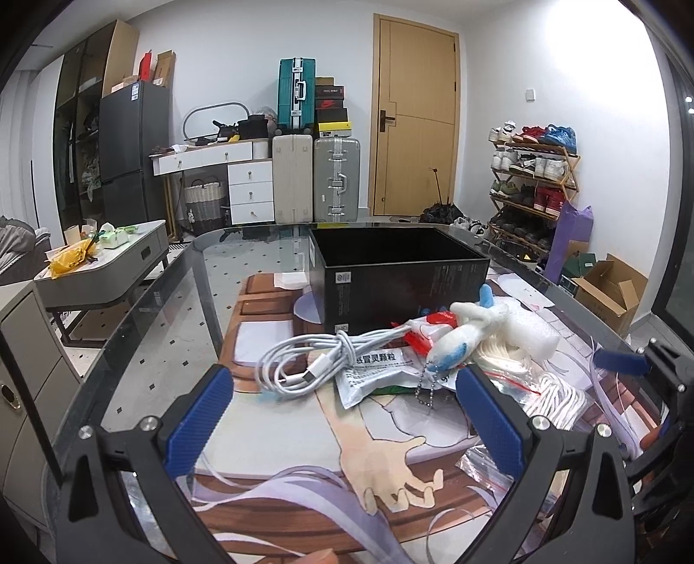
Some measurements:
Question: At which pixel can you see any table, and how far away, in centimeters?
Answer: 143,330, 26.0 centimetres

Question: Tell me if the black box at 399,278 is nearer to the camera than 13 centimetres. Return a boolean.
Answer: false

